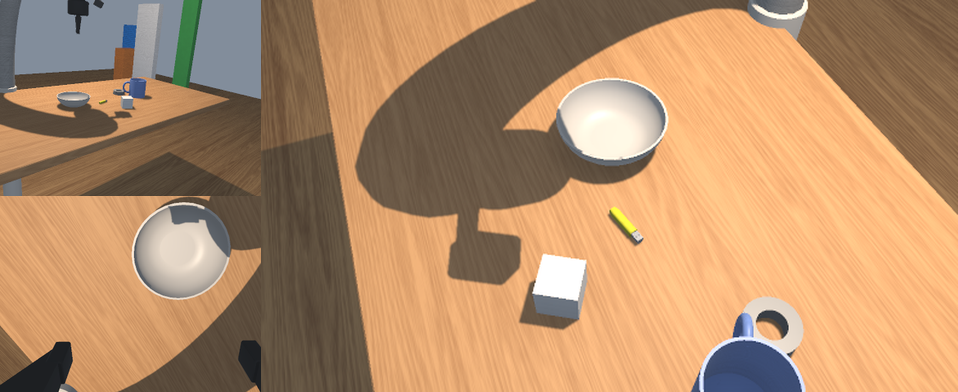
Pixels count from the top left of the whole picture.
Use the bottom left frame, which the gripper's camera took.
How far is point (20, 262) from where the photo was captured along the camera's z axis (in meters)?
0.426

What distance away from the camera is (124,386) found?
512 millimetres

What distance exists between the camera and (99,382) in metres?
0.510

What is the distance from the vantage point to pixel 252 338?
0.460 meters

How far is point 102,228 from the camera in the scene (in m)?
0.400

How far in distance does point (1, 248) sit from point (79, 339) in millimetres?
196

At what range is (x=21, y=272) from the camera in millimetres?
432

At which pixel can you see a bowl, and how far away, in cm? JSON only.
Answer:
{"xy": [181, 250], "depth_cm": 40.4}

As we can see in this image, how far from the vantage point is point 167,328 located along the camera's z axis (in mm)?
460

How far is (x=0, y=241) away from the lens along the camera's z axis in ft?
1.361

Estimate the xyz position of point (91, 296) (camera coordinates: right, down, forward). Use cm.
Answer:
(-6.5, 0.4, 44.3)

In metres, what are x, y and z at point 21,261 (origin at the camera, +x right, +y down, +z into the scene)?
(-0.174, -0.052, 0.425)
